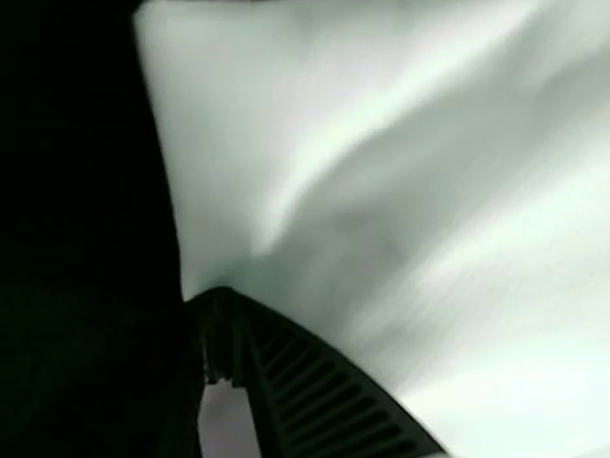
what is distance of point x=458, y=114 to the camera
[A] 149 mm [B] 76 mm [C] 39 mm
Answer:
[A]
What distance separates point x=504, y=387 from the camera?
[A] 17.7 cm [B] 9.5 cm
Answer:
[A]
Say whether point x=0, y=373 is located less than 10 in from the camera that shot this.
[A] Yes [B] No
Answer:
[A]
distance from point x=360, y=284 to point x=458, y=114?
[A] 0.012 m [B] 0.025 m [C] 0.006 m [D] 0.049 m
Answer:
[D]
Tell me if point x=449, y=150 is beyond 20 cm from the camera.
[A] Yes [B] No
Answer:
[B]
